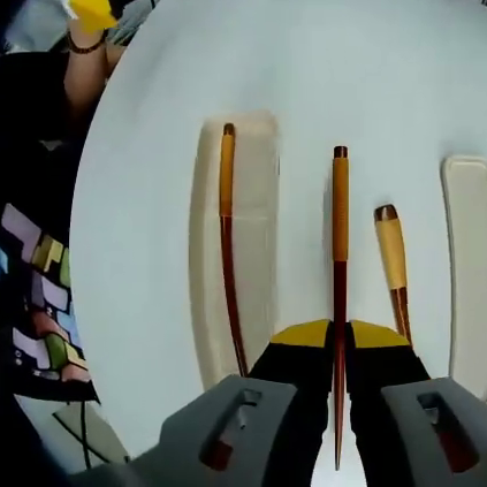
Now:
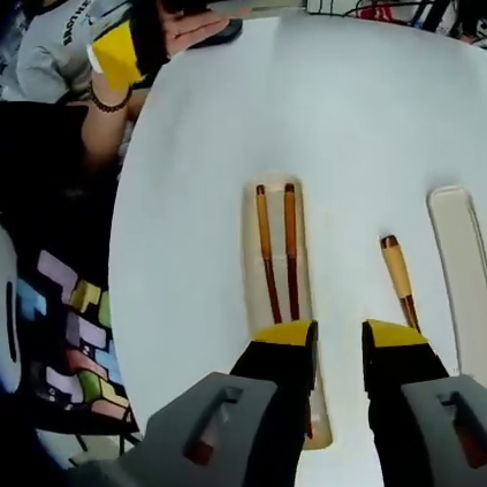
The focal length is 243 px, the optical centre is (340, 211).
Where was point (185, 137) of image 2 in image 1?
[163, 74]
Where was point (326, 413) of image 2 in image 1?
hidden
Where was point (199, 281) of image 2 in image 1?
[151, 238]
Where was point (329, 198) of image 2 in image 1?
[315, 148]
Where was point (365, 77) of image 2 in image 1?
[380, 21]
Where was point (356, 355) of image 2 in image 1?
hidden
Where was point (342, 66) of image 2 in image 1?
[354, 7]
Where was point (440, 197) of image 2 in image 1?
[457, 166]
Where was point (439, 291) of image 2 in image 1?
[440, 285]
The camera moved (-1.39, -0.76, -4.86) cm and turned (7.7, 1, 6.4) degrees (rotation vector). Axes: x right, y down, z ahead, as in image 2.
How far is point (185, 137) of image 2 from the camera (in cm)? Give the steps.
Match in image 1: (163, 74)
Lens distortion: too large to triangulate
Estimated depth ≈ 21.2 cm
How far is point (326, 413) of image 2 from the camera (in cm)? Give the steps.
Match in image 1: hidden, so can't triangulate
Estimated depth ≈ 15.8 cm
